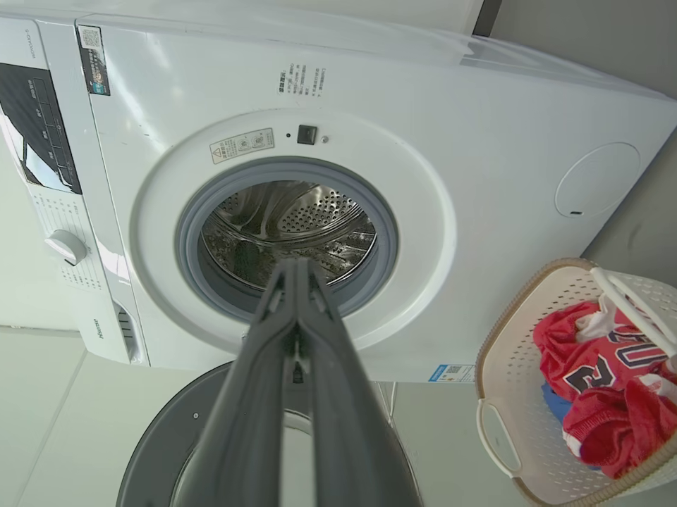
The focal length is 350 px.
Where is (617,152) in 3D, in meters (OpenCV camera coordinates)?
(0.345, -0.126, 0.470)

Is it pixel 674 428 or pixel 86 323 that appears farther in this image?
pixel 86 323

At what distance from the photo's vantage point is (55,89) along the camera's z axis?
331 mm

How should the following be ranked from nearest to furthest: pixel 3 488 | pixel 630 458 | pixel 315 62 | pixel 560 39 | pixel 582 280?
pixel 315 62
pixel 630 458
pixel 582 280
pixel 560 39
pixel 3 488

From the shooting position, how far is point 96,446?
1.01 m

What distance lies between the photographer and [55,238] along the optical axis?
1.454 feet

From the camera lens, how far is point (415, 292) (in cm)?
60.7

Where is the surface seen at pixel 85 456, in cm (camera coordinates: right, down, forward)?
(-78.8, 64.1, 98.3)

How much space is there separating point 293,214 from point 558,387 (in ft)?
2.13

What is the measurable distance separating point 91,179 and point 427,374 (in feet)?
2.29

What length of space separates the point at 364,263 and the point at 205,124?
0.35 metres

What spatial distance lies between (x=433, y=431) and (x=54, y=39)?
45.77 inches

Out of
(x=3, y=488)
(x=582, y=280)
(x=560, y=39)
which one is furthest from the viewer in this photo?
(x=3, y=488)

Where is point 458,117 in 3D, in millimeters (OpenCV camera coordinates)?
(132, -152, 407)

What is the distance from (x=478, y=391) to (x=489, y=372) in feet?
0.12

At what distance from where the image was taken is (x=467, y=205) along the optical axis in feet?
1.60

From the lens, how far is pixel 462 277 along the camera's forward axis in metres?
0.58

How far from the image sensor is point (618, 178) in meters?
0.49

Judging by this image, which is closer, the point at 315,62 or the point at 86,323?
the point at 315,62

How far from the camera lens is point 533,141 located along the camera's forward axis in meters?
0.44

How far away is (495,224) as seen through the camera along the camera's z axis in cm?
51.4

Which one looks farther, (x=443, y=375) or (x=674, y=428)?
(x=443, y=375)

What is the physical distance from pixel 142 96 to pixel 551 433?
2.376 ft
